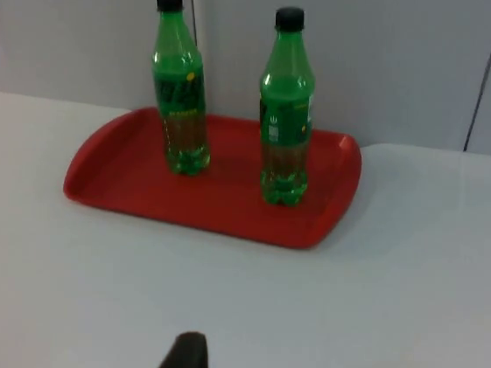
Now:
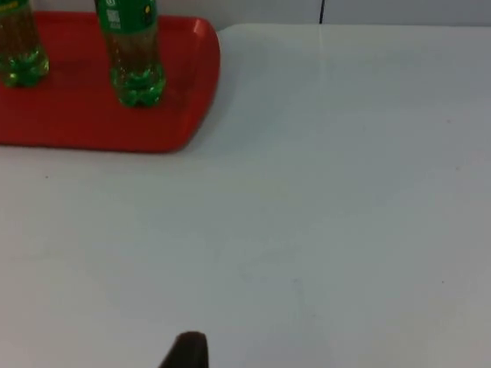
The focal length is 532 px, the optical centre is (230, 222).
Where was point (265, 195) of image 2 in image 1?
[386, 306]
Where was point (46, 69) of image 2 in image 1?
[207, 163]
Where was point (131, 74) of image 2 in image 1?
[278, 177]
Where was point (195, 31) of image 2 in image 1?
[341, 145]
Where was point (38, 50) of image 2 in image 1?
[204, 146]
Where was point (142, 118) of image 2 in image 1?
[280, 216]
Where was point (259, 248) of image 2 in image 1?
[373, 356]
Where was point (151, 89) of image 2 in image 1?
[292, 191]
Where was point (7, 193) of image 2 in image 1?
[158, 263]
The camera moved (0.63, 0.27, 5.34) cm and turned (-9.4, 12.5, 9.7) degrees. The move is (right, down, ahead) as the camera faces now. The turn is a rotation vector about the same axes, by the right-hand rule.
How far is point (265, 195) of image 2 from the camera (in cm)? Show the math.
Match in image 1: (386, 306)
Lens distortion: small
Corrected for the turn = (386, 306) rotated by (9.4, -12.5, -9.7) degrees = (269, 200)
Shift in y = 200 − 195 = 5 px, too small to triangulate
Depth by eye ≈ 53.1 cm
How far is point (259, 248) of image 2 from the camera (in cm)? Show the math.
Match in image 1: (373, 356)
Lens distortion: small
Corrected for the turn = (373, 356) rotated by (9.4, -12.5, -9.7) degrees = (264, 248)
Shift in x = 264 − 259 = 5 px, too small to triangulate
Depth by eye ≈ 48.8 cm
